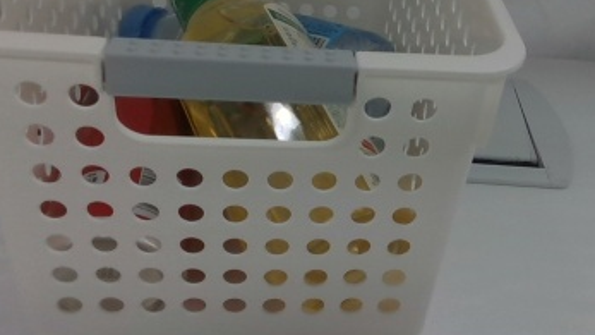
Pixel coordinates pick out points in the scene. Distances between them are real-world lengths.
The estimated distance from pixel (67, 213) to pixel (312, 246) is 9 cm.
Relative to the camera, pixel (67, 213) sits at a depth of 28 cm.
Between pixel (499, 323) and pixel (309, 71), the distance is 17 cm.
